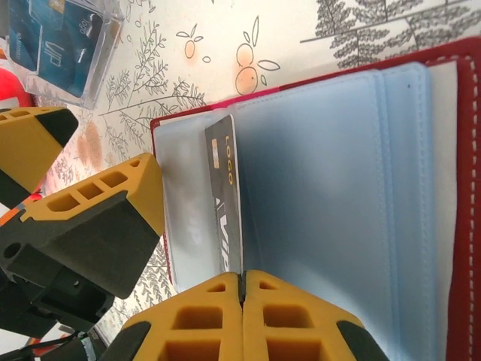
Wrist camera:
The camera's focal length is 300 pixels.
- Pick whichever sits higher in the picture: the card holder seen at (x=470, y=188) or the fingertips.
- the card holder seen at (x=470, y=188)
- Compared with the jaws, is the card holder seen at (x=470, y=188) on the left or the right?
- right
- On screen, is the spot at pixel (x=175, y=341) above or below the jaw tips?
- below
